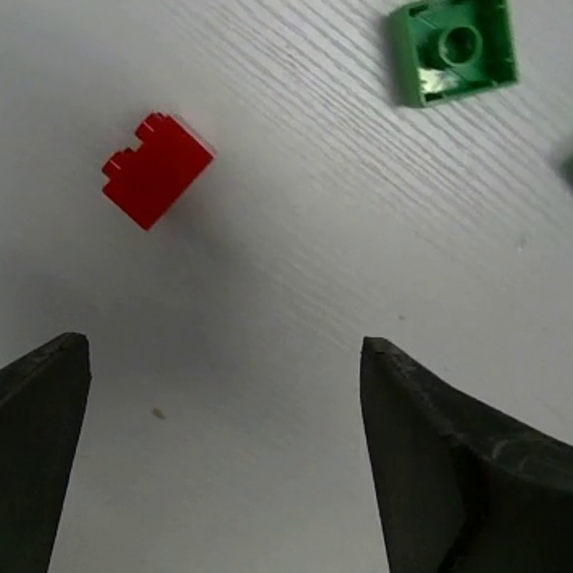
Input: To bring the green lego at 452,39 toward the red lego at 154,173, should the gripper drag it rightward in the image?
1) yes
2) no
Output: 2) no
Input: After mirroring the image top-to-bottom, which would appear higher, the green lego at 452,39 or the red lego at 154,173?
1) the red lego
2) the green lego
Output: 1) the red lego
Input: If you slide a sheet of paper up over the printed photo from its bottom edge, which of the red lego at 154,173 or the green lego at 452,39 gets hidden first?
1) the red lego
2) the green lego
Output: 1) the red lego
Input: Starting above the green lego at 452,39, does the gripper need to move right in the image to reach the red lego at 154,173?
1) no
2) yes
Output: 1) no
